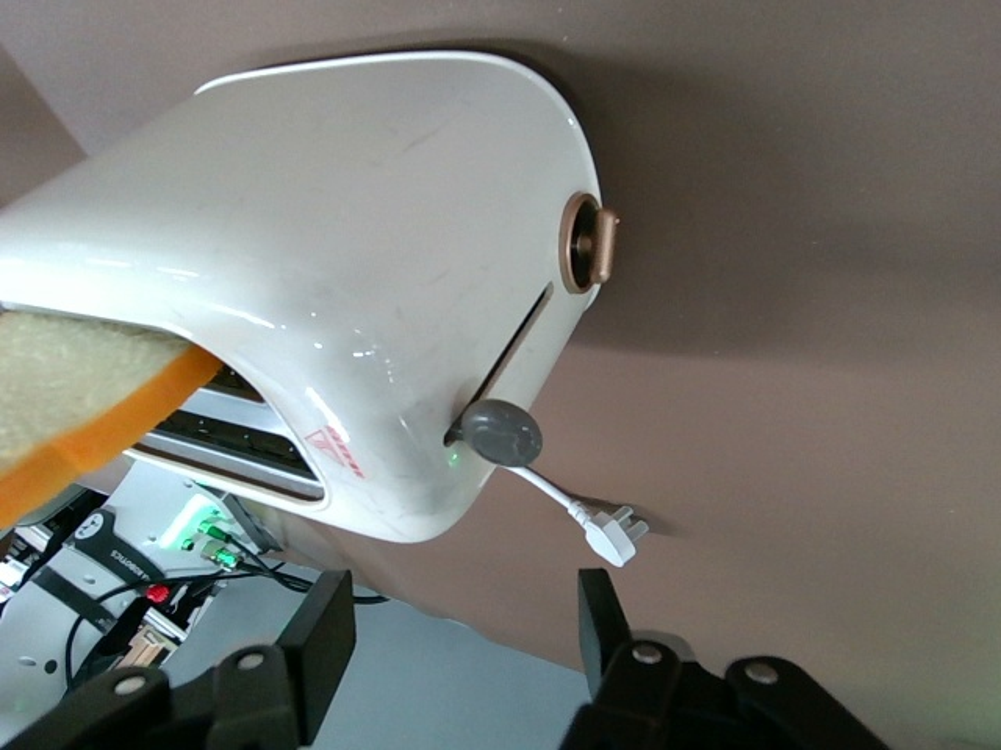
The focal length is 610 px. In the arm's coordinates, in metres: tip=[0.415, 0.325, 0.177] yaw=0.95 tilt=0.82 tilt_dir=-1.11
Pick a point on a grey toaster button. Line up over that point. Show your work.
Grey toaster button: pixel (498, 435)
Going straight down, the gripper lands at: (665, 221)
Gap right in the image ~ -0.010 m
Gap up in the image ~ 0.014 m (as if seen from straight overhead; perspective puts the point's pixel below the landing spot)
Image right, in the arm's axes = (cos(yaw), sin(yaw)) = (cos(0.95), sin(0.95)) = (0.582, 0.813)
Image up, in the arm's axes = (-sin(yaw), cos(yaw)) = (-0.813, 0.582)
Move = gap right * image right + gap up * image up = -0.010 * (0.582, 0.813) + 0.014 * (-0.813, 0.582) = (-0.017, 0.000) m
New position = tip + move = (0.415, 0.325) + (-0.017, 0.000) = (0.398, 0.325) m
Length of the move = sqrt((-0.017)**2 + 0.000**2) = 0.017 m
Lined up already (within 0.02 m)? 0.017 < 0.02, so yes
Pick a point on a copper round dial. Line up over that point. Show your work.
Copper round dial: pixel (588, 247)
Going straight down, the gripper lands at: (665, 221)
Gap right in the image ~ -0.020 m
Gap up in the image ~ 0.009 m (as if seen from straight overhead; perspective puts the point's pixel below the landing spot)
Image right, in the arm's axes = (cos(yaw), sin(yaw)) = (cos(0.95), sin(0.95)) = (0.582, 0.813)
Image up, in the arm's axes = (-sin(yaw), cos(yaw)) = (-0.813, 0.582)
Move = gap right * image right + gap up * image up = -0.020 * (0.582, 0.813) + 0.009 * (-0.813, 0.582) = (-0.019, -0.011) m
New position = tip + move = (0.415, 0.325) + (-0.019, -0.011) = (0.396, 0.314) m
Length of the move = sqrt((-0.019)**2 + (-0.011)**2) = 0.022 m
Lined up already (within 0.02 m)? 0.022 >= 0.02, so no
